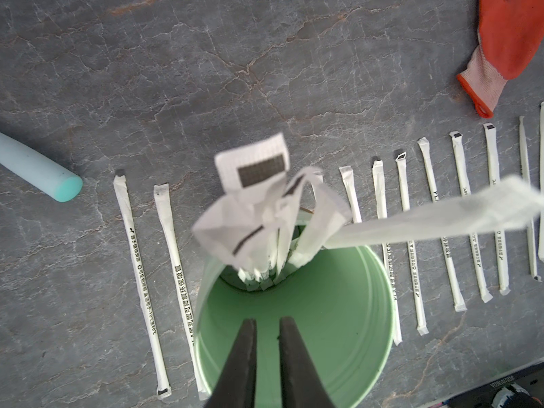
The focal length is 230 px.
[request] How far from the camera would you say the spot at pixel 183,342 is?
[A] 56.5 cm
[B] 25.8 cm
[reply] B
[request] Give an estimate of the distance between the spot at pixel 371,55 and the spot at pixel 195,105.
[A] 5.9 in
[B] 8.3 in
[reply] B
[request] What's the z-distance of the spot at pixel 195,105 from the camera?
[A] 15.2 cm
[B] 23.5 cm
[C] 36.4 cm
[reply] B
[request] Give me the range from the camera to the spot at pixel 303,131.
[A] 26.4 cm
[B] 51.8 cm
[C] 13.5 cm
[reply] A
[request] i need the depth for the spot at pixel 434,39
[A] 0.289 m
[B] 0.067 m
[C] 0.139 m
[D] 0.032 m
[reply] A
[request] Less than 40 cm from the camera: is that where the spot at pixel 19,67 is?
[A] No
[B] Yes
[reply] B
